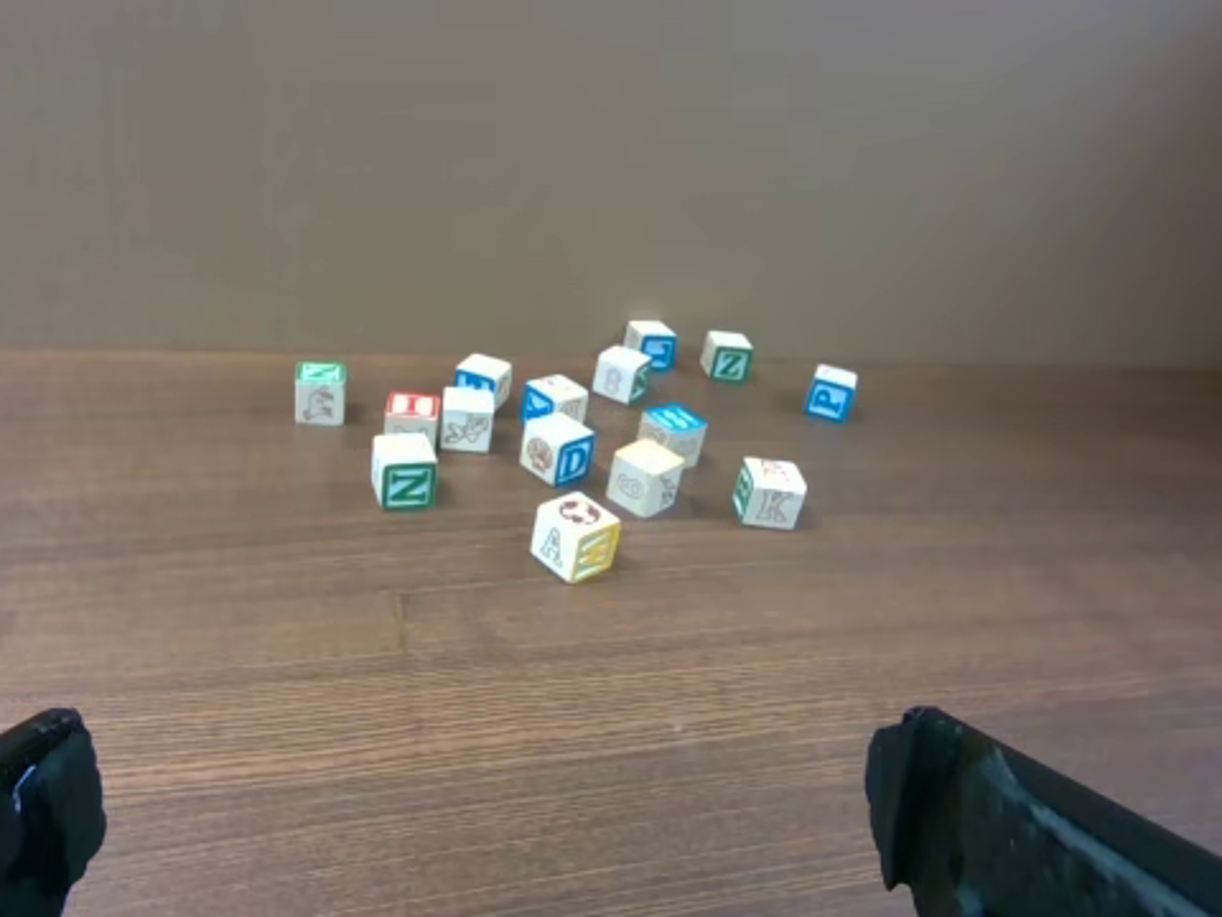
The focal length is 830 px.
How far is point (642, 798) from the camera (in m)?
0.301
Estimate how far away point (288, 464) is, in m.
0.472
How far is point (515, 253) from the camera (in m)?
0.614
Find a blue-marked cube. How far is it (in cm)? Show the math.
Pixel: (556, 449)
Opposite edges: (522, 443), (592, 455)
Apparent span = sqrt((592 - 522)^2 + (455 - 443)^2) = 71 px
Physical span ≈ 4.2 cm
Distance from the camera = focal length * physical span / apparent span = 830 * 4.2 / 71 = 49.1 cm
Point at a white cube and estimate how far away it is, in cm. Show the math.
Pixel: (770, 487)
Opposite edges: (734, 489), (802, 497)
Apparent span = sqrt((802 - 734)^2 + (497 - 489)^2) = 68 px
Physical span ≈ 3.7 cm
Distance from the camera = focal length * physical span / apparent span = 830 * 3.7 / 68 = 45.2 cm
